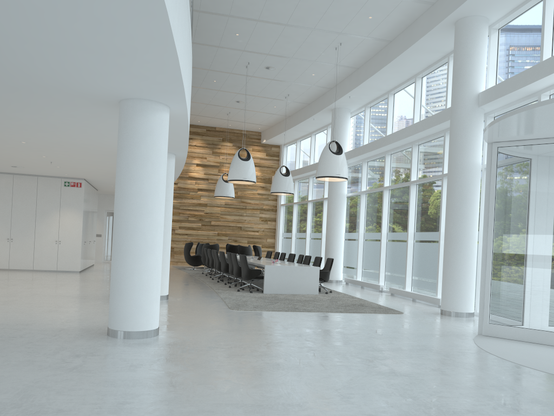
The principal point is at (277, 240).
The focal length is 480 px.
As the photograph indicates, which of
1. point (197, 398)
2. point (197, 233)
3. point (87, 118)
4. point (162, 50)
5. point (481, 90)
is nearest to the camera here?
point (197, 398)

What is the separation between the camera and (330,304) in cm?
1066

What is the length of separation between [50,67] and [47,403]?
3.50 metres

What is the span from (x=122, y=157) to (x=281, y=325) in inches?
140

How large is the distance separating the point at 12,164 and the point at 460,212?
11.6m

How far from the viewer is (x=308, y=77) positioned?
1549cm

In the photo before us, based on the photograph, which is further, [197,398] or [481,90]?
[481,90]

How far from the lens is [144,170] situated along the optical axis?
6.21 m

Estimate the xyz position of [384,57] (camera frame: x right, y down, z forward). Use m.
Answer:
(2.88, -4.93, 12.85)

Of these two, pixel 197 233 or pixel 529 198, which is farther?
pixel 197 233

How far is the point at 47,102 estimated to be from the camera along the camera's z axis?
660 cm

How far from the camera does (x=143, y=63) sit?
16.1 feet

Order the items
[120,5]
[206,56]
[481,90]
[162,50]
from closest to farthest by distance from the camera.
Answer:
[120,5] < [162,50] < [481,90] < [206,56]

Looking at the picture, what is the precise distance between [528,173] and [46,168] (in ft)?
40.3

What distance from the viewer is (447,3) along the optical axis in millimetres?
9929

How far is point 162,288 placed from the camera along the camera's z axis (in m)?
10.0

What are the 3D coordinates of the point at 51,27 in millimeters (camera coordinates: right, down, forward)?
(-1947, -1846, 4145)

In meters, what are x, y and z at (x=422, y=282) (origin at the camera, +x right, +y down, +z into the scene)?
(3.85, 1.09, 12.71)

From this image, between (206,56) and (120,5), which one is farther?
(206,56)

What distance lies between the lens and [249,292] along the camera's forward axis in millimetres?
12387

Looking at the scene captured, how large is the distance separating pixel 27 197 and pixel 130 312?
36.9 feet

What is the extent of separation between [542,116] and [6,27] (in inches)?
240

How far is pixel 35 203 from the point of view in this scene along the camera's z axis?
15411mm
